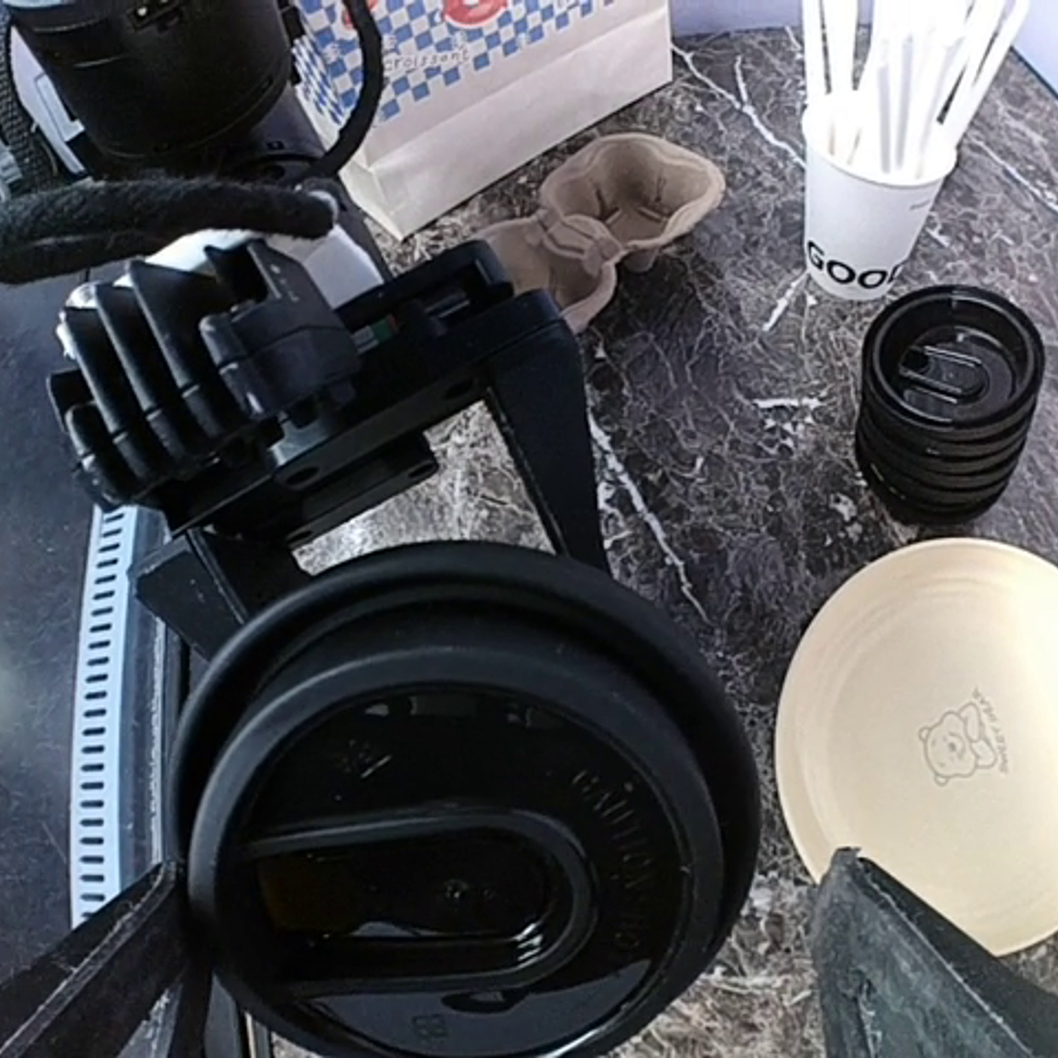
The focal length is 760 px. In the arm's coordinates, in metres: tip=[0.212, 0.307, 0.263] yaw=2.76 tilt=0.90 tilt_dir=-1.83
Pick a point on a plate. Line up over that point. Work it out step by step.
Plate: at (964, 739)
Where the gripper would land: (513, 914)
Error right in the picture ≈ 0.182 m
Error up in the picture ≈ 0.051 m
Picture right, in the arm's axes = (cos(yaw), sin(yaw)) = (cos(2.76), sin(2.76)) = (-0.928, 0.372)
Picture up, in the arm's axes = (-sin(yaw), cos(yaw)) = (-0.372, -0.928)
Move = error right × picture right + error up × picture up = 0.182 × (-0.928, 0.372) + 0.051 × (-0.372, -0.928) = (-0.188, 0.020) m
New position = tip + move = (0.212, 0.307) + (-0.188, 0.020) = (0.024, 0.327) m
Length of the move = √((-0.188)² + 0.020²) = 0.189 m
Lined up before moving (within 0.02 m)? 0.189 ≥ 0.02, so no
